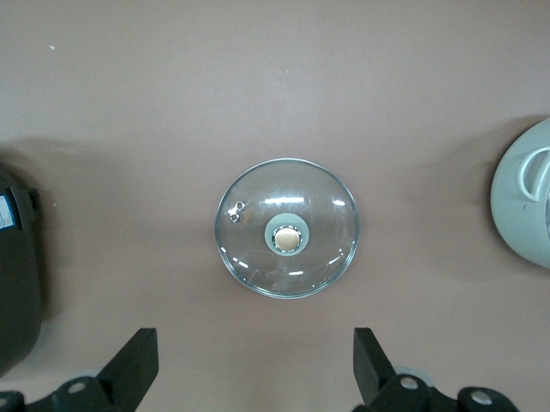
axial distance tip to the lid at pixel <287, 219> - 0.35 meters.
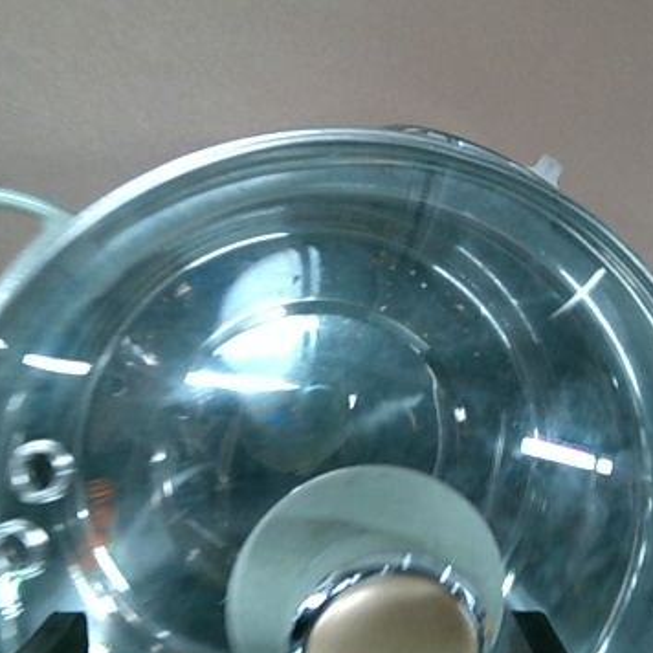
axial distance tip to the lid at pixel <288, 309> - 0.08 meters.
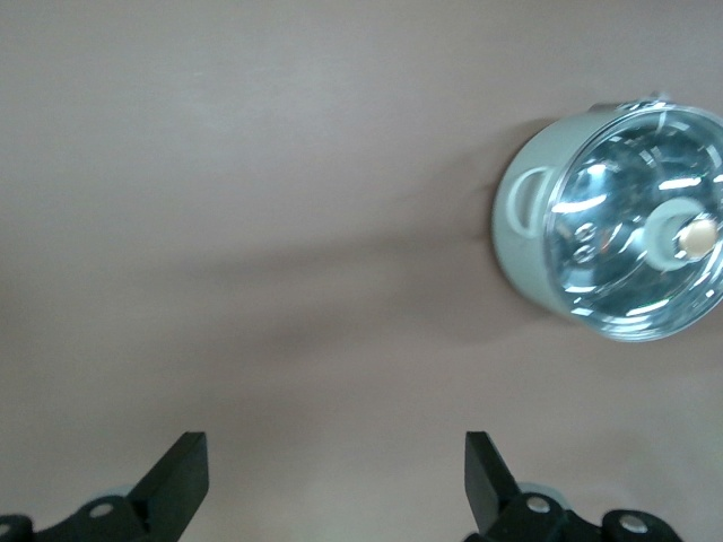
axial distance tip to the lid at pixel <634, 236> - 0.29 meters.
